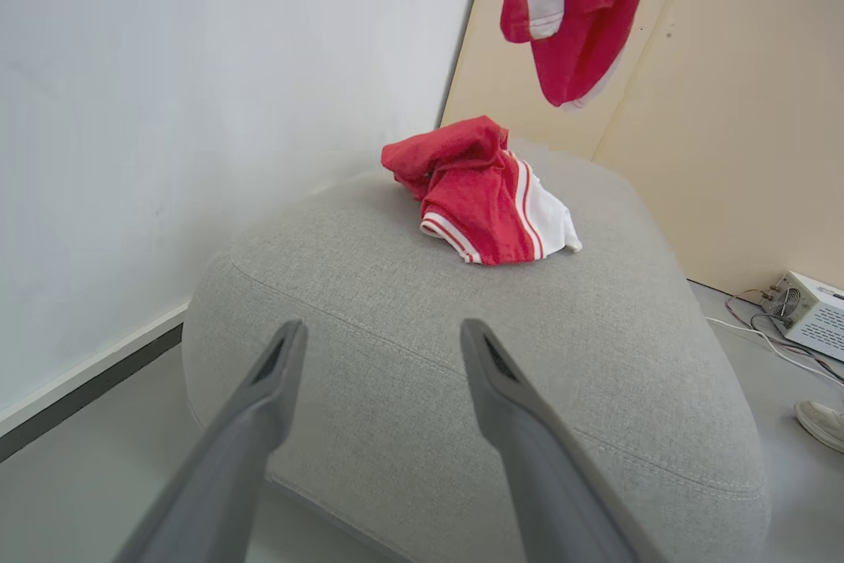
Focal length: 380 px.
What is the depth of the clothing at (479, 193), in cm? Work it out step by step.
Physical span ≈ 15.4 cm
Opposite edges: (440, 128), (519, 261)
Span in the image = √((519 - 440)² + (261 - 128)²) = 155 px
Distance = focal length × physical span / span in the image = 380 × 15.4 / 155 = 37.8 cm
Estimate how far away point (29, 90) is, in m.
0.361
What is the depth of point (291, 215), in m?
0.432
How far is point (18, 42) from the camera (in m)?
0.336
